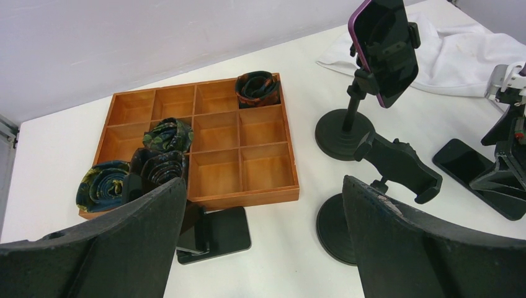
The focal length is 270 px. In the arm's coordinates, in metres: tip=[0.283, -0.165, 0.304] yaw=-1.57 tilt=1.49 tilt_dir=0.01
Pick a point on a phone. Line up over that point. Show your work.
Phone: at (378, 26)
Where the gripper would land: (281, 275)
Gap right in the image ≈ 0.119 m
Gap up in the image ≈ 0.197 m
Image right, in the arm's axes = (cos(yaw), sin(yaw)) = (cos(-1.57), sin(-1.57)) = (0.001, -1.000)
Image up, in the arm's axes = (-sin(yaw), cos(yaw)) = (1.000, 0.001)
Move = gap right × image right + gap up × image up = 0.119 × (0.001, -1.000) + 0.197 × (1.000, 0.001) = (0.197, -0.119) m
Goal = tip + move = (0.283, -0.165) + (0.197, -0.119) = (0.480, -0.284) m
Length of the move = √(0.197² + (-0.119)²) = 0.230 m
Lined up to begin with (within 0.02 m)? 0.230 ≥ 0.02, so no
